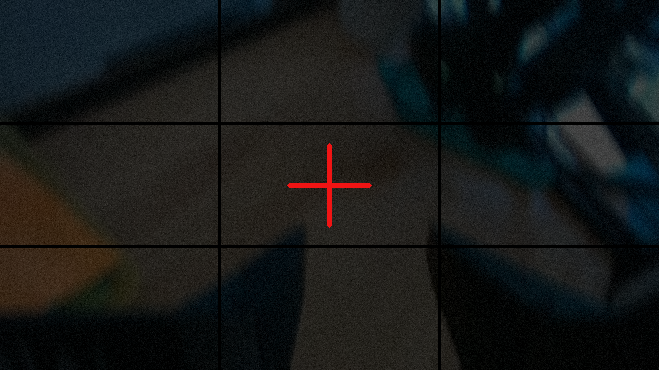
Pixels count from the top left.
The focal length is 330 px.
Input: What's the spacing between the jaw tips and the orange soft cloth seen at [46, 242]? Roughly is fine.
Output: 0.27 meters
